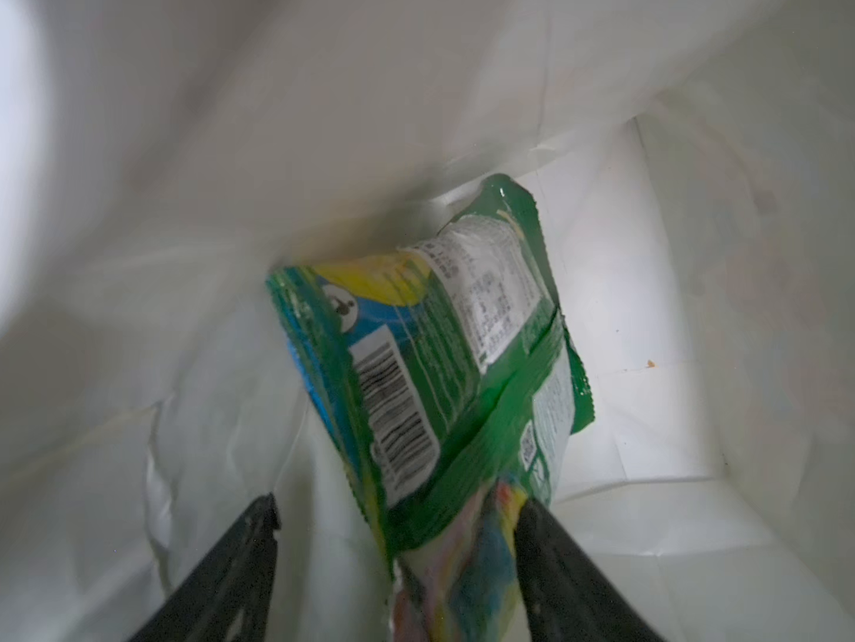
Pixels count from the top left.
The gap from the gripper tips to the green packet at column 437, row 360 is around 4 centimetres.
